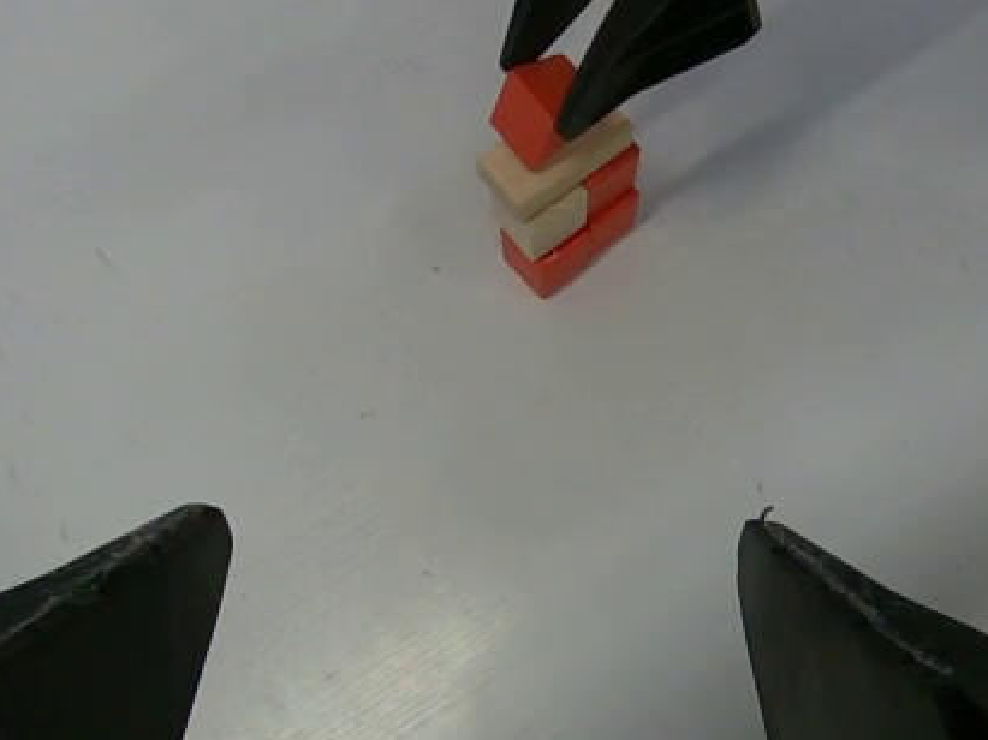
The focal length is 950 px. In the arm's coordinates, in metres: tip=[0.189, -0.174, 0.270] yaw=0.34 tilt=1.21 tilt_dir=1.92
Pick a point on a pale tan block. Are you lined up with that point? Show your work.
Pale tan block: pixel (539, 234)
Spot straight below the gripper: (510, 667)
Error right in the image ≈ 0.010 m
Error up in the image ≈ 0.170 m
Image right, in the arm's axes = (cos(yaw), sin(yaw)) = (cos(0.34), sin(0.34)) = (0.943, 0.333)
Image up, in the arm's axes = (-sin(yaw), cos(yaw)) = (-0.333, 0.943)
Move = error right * image right + error up * image up = 0.010 * (0.943, 0.333) + 0.170 * (-0.333, 0.943) = (-0.047, 0.164) m
New position = tip + move = (0.189, -0.174) + (-0.047, 0.164) = (0.142, -0.010) m
Distance to move = sqrt((-0.047)^2 + 0.164^2) = 0.171 m
Lined up (within 0.02 m)? 0.171 >= 0.02, so no
